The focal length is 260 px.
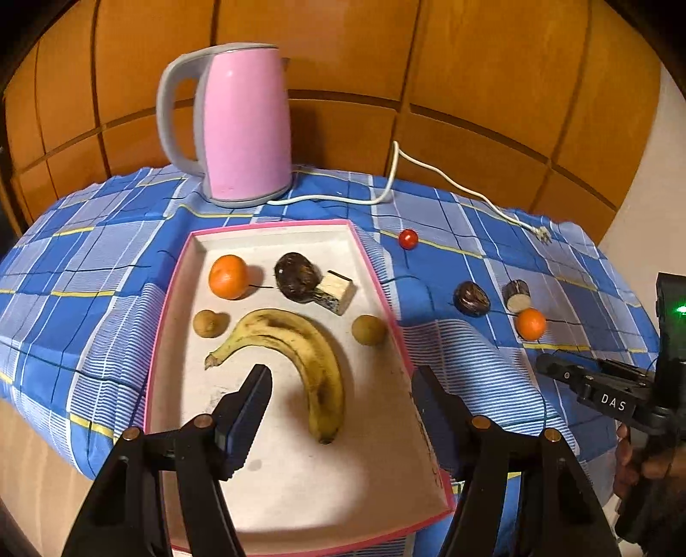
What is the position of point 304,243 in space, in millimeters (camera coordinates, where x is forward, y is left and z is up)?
(298, 42, 64)

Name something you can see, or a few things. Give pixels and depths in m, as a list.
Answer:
- banana (299, 351): 0.183 m
- tray (171, 300): 0.200 m

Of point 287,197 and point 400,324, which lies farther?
point 287,197

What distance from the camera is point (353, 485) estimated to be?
14.4 cm

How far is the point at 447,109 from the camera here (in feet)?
1.256

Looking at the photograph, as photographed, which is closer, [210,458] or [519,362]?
[210,458]

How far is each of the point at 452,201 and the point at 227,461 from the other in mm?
521

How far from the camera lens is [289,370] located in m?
0.198

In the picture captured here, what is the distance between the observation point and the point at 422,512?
12.9 cm

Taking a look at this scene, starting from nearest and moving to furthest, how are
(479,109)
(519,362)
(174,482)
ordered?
(174,482)
(519,362)
(479,109)

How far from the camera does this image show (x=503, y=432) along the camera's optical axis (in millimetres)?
65

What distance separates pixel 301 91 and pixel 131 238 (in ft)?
1.283

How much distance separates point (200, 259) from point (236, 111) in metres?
0.191

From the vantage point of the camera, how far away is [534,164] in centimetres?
42.8

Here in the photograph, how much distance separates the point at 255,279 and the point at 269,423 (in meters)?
0.145

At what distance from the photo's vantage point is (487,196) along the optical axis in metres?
0.511

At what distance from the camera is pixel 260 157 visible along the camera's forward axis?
309 millimetres

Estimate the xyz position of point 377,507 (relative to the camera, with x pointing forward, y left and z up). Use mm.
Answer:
(133, -24, -138)
